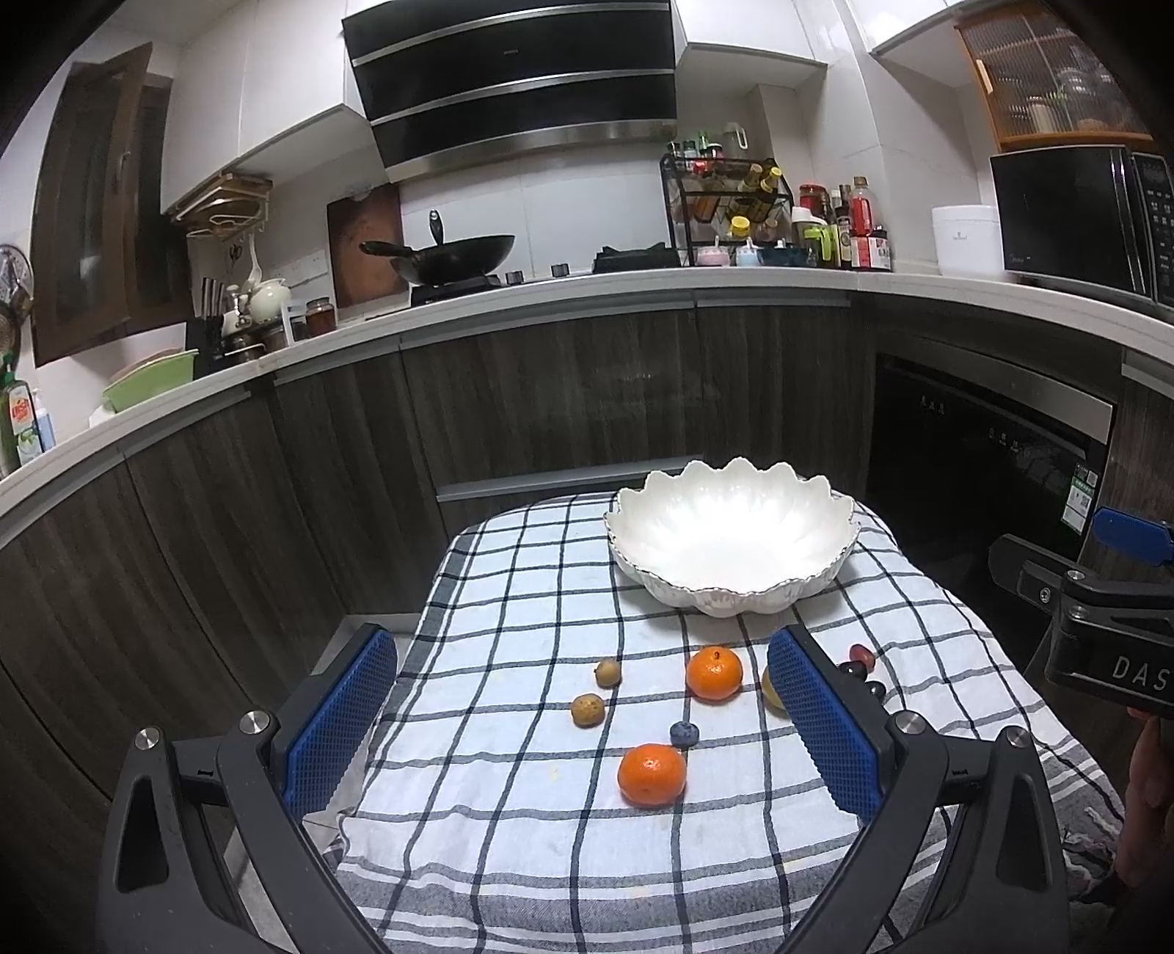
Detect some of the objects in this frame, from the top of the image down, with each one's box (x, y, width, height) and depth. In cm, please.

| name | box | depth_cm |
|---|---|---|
| black spice rack | [660, 153, 134, 112] | 97.9 |
| wooden cutting board | [327, 183, 80, 126] | 122.3 |
| black wok | [360, 210, 155, 76] | 93.5 |
| white scalloped bowl | [605, 458, 254, 160] | 54.2 |
| small brown longan | [570, 693, 35, 34] | 32.2 |
| blueberry | [670, 721, 30, 29] | 29.1 |

